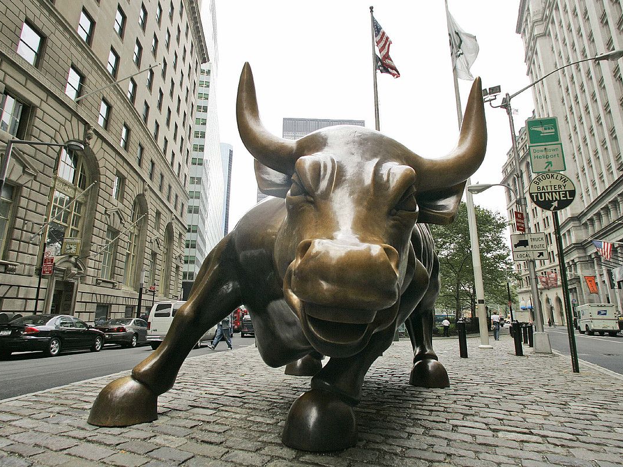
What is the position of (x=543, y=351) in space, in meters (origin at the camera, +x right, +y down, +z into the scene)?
(6.67, 3.38, 10.79)

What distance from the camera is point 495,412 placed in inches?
131

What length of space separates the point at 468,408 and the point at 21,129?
20456 mm

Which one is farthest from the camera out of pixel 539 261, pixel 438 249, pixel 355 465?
pixel 539 261

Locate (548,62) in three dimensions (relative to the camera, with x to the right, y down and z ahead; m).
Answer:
(37.02, -26.70, 58.71)

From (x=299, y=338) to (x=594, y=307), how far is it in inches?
1322

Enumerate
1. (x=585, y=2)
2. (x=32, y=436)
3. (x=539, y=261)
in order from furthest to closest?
(x=539, y=261)
(x=585, y=2)
(x=32, y=436)

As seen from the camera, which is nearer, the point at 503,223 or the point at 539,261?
the point at 503,223

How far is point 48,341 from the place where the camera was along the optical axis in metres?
11.6

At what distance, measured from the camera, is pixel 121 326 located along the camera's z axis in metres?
16.1

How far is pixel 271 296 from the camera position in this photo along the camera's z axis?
9.05ft

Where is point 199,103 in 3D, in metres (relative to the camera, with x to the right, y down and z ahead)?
(-18.40, -21.38, 60.72)

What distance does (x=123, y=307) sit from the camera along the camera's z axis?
25.5 meters

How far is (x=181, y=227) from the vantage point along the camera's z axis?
40.9 m

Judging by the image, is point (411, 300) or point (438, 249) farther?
point (438, 249)

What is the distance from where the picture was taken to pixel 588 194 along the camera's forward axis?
46546 millimetres

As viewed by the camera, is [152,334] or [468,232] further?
[468,232]

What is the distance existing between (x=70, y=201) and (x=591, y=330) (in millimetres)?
35513

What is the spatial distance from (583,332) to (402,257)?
37553 millimetres

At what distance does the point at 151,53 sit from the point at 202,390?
3243cm

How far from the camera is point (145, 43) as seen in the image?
28371mm

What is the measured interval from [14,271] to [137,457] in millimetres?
17844

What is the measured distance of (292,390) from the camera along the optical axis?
4.15 m
